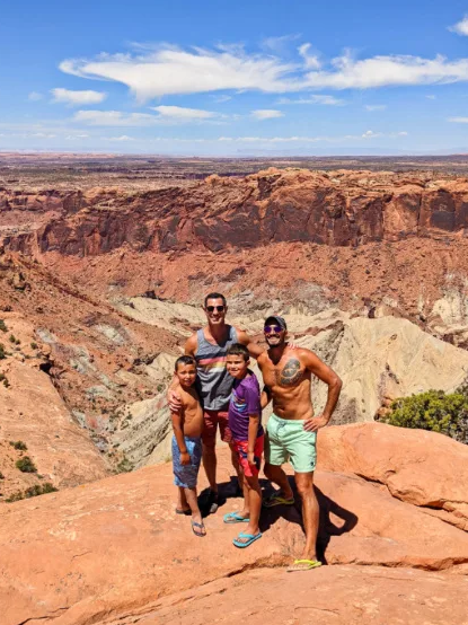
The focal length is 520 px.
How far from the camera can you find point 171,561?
6.09 m

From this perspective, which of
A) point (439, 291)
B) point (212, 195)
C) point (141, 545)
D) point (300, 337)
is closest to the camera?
point (141, 545)

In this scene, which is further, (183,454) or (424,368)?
(424,368)

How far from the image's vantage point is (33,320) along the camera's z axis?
3752 centimetres

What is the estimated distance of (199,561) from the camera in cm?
612

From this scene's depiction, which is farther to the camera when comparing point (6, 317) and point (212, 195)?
point (212, 195)

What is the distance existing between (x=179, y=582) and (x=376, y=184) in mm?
72739

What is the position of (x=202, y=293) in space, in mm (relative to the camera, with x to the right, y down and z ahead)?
(-4281, -2549, 71379)

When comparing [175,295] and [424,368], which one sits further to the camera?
[175,295]

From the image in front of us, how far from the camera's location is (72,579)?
5809 millimetres

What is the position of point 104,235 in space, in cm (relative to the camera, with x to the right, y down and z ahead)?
(-1942, -1160, 7898)

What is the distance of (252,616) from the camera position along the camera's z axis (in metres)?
4.74

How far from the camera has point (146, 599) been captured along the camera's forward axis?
18.8 ft

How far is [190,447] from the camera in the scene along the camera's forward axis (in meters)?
6.57

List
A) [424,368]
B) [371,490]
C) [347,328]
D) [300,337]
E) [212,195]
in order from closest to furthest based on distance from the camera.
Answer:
[371,490], [424,368], [347,328], [300,337], [212,195]

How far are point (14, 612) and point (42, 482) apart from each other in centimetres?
1187

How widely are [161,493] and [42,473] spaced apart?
1126cm

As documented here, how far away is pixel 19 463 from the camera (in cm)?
1702

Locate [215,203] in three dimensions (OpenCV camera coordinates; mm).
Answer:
(-2623, -15933, 76529)

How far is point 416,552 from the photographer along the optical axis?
6.73 m

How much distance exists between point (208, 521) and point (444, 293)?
61.2 meters

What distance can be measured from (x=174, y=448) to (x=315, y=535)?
2.01m

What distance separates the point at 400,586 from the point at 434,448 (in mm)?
3898
